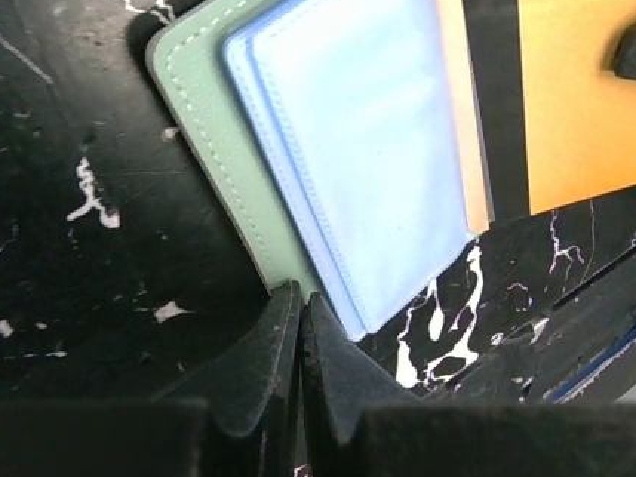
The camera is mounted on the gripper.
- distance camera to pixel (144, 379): 13.9 centimetres
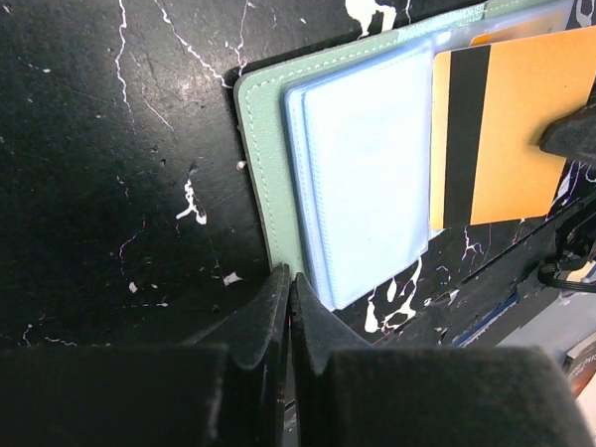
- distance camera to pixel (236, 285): 14.2 centimetres
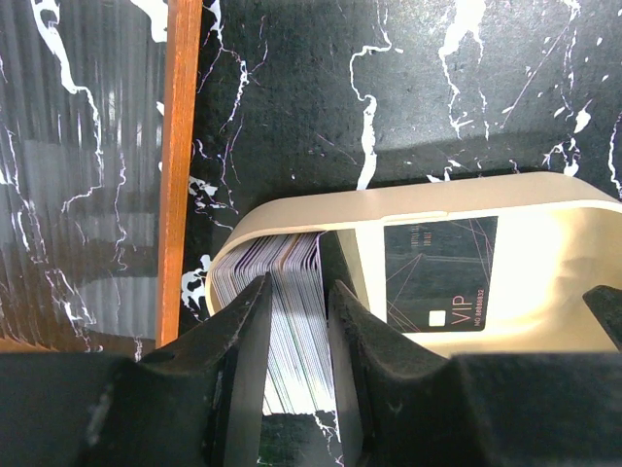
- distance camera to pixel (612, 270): 18.0 centimetres
